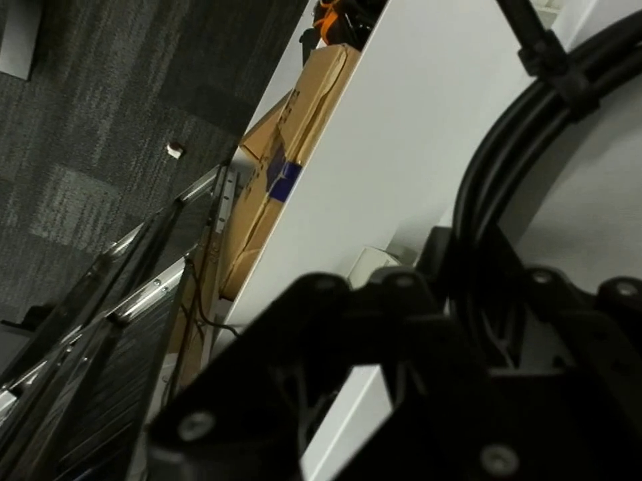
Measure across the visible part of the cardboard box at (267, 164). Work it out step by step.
True size ≈ 32.5 cm
Endpoints: (224, 249), (328, 47)
Size in the image = √((328 - 224)² + (249 - 47)²) = 227 px
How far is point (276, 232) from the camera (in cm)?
48.5
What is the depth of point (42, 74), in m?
1.374
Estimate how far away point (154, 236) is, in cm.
106.0
